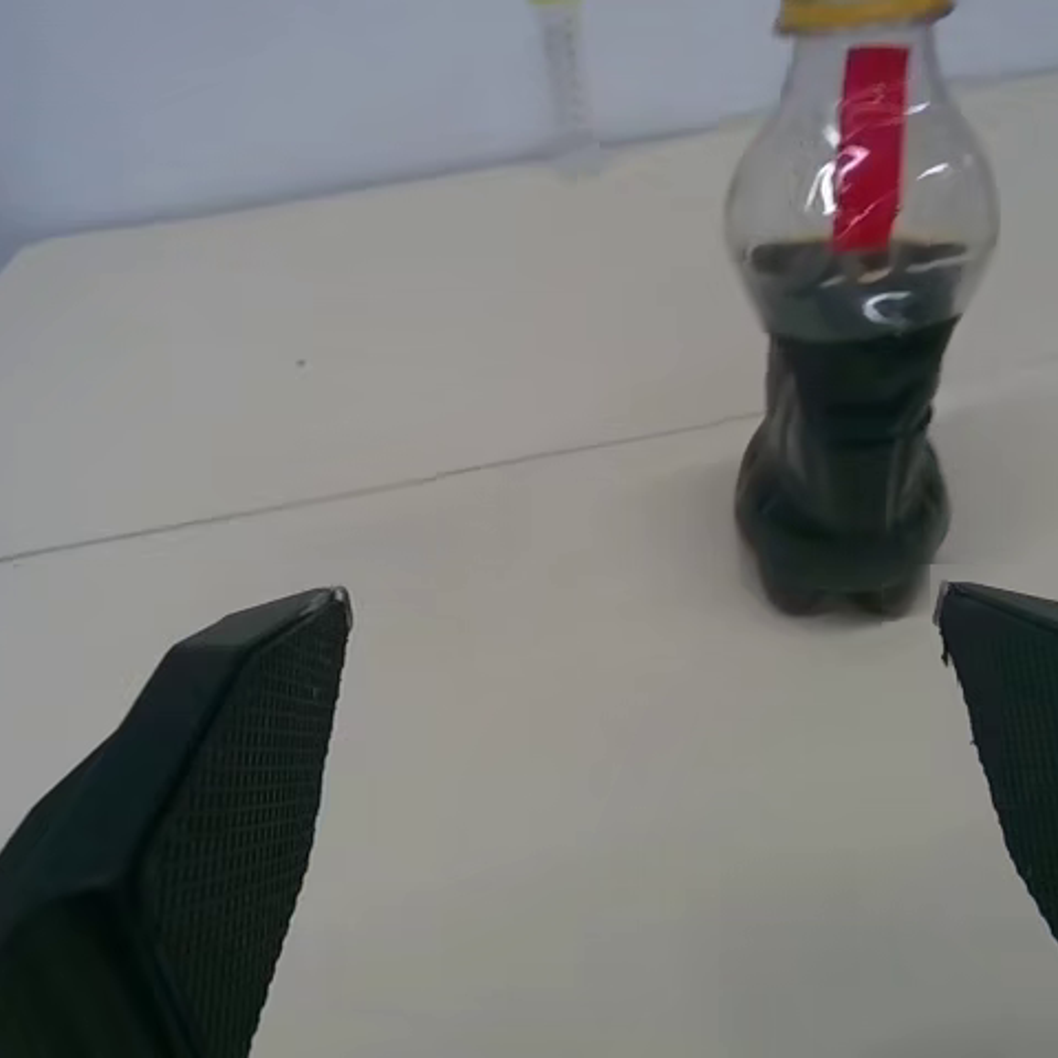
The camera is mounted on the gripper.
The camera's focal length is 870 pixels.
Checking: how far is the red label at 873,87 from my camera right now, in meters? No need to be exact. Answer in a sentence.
The camera sees the red label at 873,87 at a depth of 0.17 m.

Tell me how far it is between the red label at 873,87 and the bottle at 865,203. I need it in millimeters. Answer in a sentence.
The real-world distance between the red label at 873,87 and the bottle at 865,203 is approximately 22 mm.

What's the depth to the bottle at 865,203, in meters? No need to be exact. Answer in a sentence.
The bottle at 865,203 sits 0.17 m from the camera.

